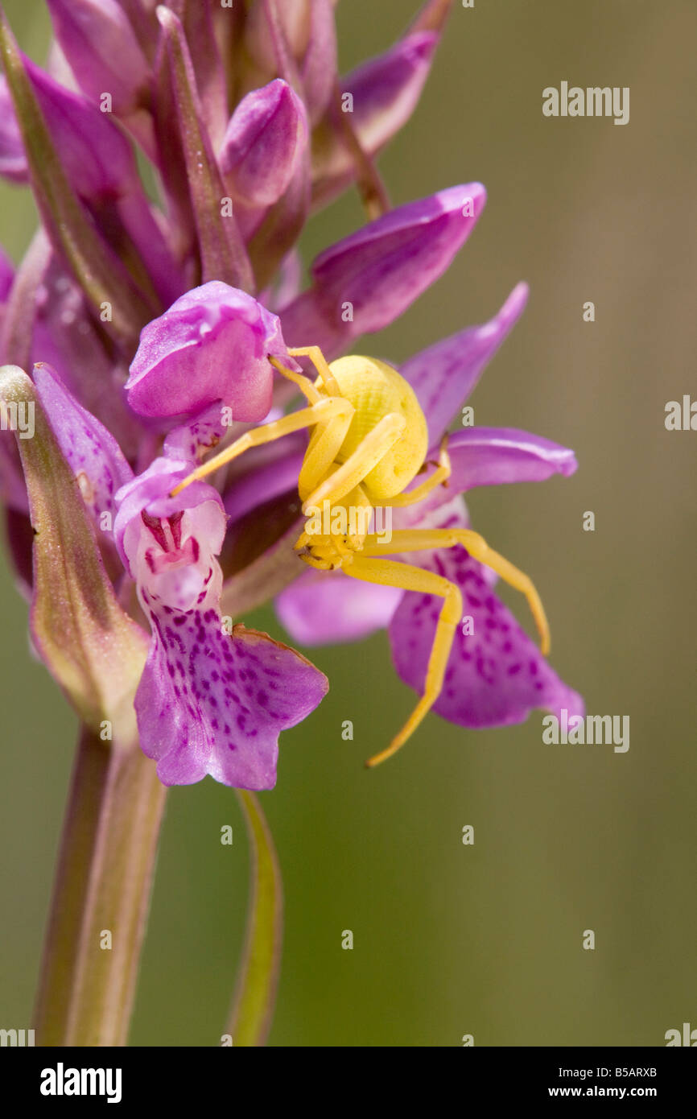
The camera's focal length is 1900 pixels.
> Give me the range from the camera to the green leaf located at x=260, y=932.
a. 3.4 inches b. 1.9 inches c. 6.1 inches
a. 3.4 inches
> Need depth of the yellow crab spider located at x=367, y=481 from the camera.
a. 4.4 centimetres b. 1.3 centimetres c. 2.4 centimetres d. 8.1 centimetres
d. 8.1 centimetres
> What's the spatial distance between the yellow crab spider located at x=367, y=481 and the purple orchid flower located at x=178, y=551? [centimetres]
1.0 centimetres.
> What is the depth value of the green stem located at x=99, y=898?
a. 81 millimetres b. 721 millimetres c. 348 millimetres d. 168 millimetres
a. 81 millimetres
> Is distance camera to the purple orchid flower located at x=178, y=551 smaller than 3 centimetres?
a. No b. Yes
a. No
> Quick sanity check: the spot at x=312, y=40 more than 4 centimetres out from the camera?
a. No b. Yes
b. Yes
